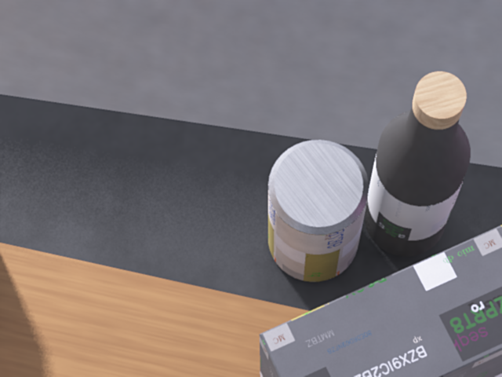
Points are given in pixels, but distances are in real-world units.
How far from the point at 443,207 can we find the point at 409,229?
0.040 metres

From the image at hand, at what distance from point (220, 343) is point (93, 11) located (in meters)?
0.547

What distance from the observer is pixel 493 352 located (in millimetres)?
807

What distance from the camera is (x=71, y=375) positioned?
40.41 inches

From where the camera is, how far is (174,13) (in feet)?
4.752

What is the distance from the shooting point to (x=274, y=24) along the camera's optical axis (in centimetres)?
143.5

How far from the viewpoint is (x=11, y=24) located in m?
1.538

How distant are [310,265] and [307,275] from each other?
2.6 centimetres

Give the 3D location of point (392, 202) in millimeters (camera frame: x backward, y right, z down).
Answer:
(-957, 94, 9)

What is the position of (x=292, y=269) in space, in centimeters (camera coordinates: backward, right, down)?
(-102.7, 3.0, 5.8)

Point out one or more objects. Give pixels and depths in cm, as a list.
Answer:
- can (316, 210): 93.7 cm

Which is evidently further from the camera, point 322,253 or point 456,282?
point 322,253

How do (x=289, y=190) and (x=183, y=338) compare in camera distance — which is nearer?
(x=289, y=190)

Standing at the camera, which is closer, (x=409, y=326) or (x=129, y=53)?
(x=409, y=326)

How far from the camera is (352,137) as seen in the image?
5.527ft

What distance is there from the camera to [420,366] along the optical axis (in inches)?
31.65

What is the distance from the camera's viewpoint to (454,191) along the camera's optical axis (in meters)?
0.941

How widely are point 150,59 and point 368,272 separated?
1.926 ft
